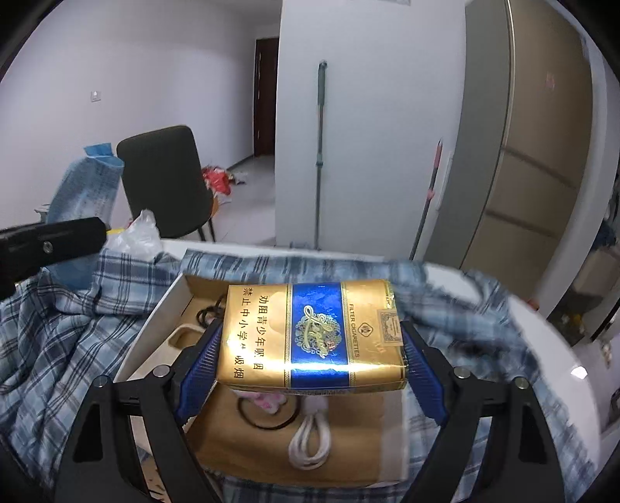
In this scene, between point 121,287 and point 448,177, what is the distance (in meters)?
1.38

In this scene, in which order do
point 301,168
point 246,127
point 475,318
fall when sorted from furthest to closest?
1. point 246,127
2. point 301,168
3. point 475,318

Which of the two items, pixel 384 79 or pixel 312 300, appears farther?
pixel 384 79

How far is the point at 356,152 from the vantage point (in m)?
1.12

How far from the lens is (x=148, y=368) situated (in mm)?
160

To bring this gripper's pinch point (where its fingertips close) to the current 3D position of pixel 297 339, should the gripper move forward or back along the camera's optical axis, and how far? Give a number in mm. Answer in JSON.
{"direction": "back", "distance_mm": 28}

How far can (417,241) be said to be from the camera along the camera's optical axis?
1006 mm

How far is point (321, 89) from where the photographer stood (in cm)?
94.5

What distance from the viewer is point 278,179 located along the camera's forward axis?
128.8cm

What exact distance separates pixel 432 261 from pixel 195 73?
111.30 inches

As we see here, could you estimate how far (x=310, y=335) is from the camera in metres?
0.10

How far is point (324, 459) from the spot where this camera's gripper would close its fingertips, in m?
0.12

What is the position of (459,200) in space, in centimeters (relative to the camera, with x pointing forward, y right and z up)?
(93.5, 70.7, 27.4)

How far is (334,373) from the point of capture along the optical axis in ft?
0.30

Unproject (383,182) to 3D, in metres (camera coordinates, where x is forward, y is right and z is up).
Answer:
(1.180, 0.394, 0.402)

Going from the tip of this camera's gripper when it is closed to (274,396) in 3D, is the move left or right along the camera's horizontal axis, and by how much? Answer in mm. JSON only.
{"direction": "left", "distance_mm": 30}

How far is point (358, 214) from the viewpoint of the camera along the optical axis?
131.3 centimetres

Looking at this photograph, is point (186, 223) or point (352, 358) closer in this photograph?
point (352, 358)

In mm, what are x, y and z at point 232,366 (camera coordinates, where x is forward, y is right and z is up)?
(93, -33, -47)

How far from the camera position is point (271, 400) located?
0.17 meters

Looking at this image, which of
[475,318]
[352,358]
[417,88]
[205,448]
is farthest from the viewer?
[417,88]

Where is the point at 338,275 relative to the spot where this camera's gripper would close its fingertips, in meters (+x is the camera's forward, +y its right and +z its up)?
(0.207, 0.041, 0.013)

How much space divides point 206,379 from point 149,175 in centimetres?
98.9

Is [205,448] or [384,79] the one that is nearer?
[205,448]

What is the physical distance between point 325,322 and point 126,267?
11.32 inches

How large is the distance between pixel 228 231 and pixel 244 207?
18.12 inches

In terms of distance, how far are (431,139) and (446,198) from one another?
1.070 feet
